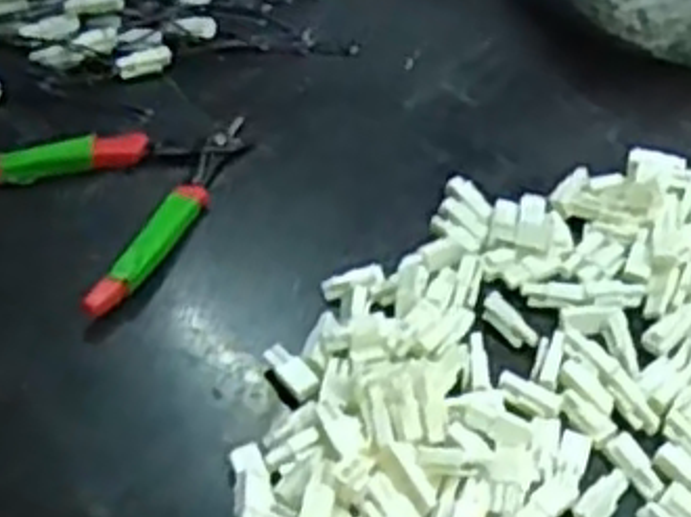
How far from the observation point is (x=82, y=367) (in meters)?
0.453

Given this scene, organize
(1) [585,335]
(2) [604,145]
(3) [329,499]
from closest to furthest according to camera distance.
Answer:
(3) [329,499] < (1) [585,335] < (2) [604,145]

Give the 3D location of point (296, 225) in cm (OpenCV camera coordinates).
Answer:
(-2.1, -1.4, 49.5)

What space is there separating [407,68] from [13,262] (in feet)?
0.692

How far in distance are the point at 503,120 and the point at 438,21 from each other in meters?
0.079

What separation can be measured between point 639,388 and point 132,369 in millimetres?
193

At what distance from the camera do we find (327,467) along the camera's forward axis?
0.409 m

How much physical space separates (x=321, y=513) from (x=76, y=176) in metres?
0.205

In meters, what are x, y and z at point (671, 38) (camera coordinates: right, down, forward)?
(0.155, -0.105, 0.550)

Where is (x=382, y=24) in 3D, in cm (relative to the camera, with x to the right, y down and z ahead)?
(1.9, -12.0, 59.7)

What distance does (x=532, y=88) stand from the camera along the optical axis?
22.36 inches

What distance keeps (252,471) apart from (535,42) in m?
0.286

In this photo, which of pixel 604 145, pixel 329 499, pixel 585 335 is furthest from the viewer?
pixel 604 145

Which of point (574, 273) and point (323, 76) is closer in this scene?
point (574, 273)

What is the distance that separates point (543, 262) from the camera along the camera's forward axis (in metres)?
0.483

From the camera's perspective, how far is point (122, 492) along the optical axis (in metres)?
0.418

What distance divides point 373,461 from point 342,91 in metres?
0.215

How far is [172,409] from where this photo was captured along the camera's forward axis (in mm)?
436

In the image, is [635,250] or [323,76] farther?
[323,76]

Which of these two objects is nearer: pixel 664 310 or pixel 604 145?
pixel 664 310

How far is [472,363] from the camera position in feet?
1.470

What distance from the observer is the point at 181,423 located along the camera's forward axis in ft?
1.416

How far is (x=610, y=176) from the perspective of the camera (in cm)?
51.4
